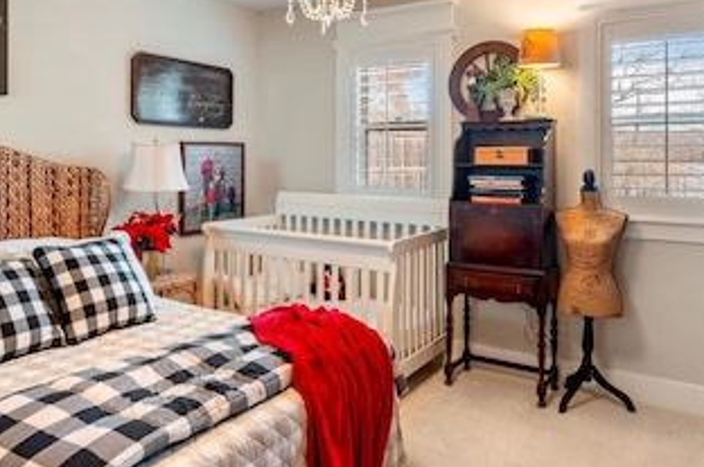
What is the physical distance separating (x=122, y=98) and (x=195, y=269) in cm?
127

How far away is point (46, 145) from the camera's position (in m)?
3.24

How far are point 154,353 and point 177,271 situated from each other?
179 cm

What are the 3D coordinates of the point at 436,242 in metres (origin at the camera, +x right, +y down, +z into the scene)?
(0.50, 0.04, 3.81)

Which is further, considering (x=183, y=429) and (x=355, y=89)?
(x=355, y=89)

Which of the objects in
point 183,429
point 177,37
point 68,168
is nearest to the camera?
point 183,429

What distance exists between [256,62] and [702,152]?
3.08m

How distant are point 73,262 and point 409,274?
177 centimetres

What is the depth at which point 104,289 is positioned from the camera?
259 cm

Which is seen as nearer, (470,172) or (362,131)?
(470,172)

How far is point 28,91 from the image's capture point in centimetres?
311

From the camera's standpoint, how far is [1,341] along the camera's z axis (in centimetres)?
217

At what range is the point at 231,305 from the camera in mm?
3928

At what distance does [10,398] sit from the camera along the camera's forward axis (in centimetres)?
173

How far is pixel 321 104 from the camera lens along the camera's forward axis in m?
4.46

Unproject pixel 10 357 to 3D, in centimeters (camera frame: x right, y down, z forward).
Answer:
(-123, 43, 220)

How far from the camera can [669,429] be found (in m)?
3.25

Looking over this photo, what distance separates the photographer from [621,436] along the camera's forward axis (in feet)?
10.4

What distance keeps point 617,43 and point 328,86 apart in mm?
1939

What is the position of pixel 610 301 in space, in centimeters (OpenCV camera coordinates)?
(133, 33, 333)

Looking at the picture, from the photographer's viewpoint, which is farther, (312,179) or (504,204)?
(312,179)

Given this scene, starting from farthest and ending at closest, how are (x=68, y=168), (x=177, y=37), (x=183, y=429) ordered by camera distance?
(x=177, y=37) → (x=68, y=168) → (x=183, y=429)

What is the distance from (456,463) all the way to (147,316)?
1.49 metres
